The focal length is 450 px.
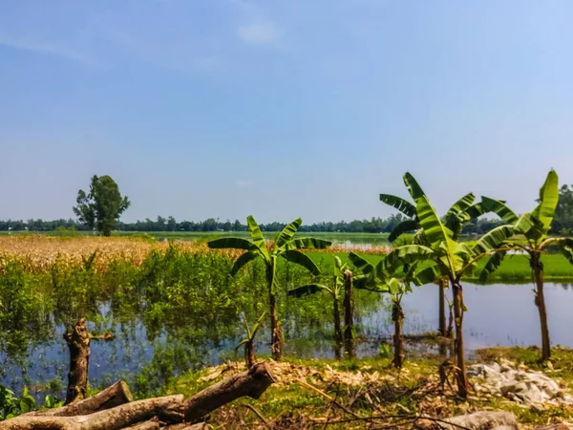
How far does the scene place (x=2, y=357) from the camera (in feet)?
30.7

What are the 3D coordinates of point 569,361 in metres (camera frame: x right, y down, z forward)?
(5.54, 2.87, 8.74)

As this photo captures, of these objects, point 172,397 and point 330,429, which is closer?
point 172,397

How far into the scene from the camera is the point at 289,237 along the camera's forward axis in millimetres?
9766

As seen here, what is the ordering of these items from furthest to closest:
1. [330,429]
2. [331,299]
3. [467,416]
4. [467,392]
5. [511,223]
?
[331,299] → [511,223] → [467,392] → [330,429] → [467,416]

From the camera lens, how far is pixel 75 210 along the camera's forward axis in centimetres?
5781

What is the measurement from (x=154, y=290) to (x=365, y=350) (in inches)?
299

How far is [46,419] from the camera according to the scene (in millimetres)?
3354

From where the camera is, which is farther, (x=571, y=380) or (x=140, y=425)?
(x=571, y=380)

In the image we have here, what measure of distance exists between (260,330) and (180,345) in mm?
2526

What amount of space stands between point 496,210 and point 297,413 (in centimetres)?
694

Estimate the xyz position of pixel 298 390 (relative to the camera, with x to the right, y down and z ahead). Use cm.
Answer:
(19, 272, 695)

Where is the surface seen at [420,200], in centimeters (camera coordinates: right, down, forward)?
(222, -24, 739)

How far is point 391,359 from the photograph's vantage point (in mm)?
9062

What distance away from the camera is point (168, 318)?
1266cm

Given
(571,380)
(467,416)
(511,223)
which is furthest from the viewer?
(511,223)

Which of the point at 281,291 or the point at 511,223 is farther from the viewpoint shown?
the point at 281,291

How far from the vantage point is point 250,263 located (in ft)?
64.6

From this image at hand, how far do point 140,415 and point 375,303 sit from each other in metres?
13.4

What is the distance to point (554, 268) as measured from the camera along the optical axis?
2362 cm

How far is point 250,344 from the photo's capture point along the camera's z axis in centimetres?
746

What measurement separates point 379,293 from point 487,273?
23.2 ft

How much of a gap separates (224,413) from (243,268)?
11.6 meters
